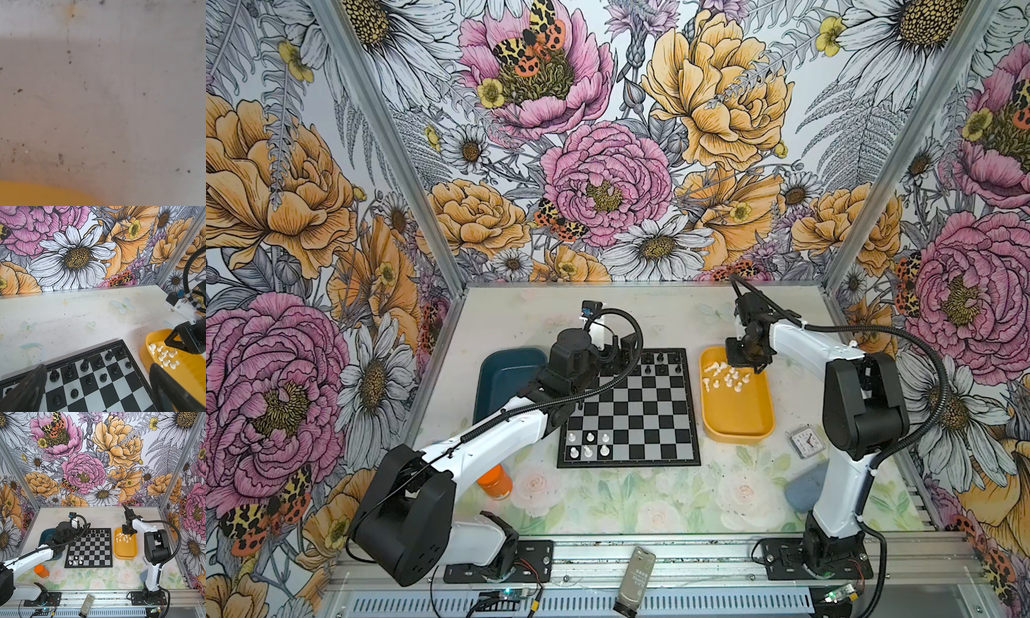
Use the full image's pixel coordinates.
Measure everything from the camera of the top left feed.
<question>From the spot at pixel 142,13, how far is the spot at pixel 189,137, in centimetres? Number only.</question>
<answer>6.4</answer>
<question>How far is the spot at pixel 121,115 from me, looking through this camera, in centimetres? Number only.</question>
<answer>14.3</answer>
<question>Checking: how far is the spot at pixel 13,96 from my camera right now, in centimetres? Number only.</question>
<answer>12.9</answer>
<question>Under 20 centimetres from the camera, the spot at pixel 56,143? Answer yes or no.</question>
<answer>Yes.</answer>
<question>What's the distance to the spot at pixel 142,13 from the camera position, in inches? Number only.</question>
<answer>5.7</answer>
